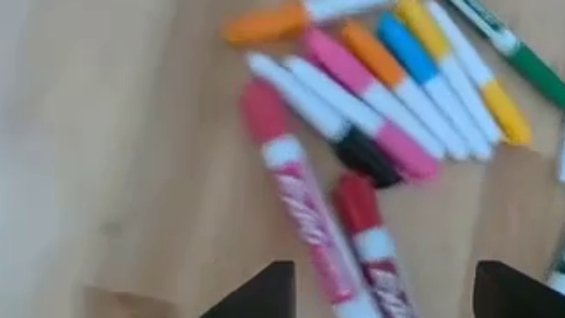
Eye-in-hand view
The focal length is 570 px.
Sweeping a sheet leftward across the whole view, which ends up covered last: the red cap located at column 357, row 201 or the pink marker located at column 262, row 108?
the pink marker

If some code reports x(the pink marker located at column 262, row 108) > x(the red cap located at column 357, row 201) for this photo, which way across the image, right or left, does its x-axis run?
left

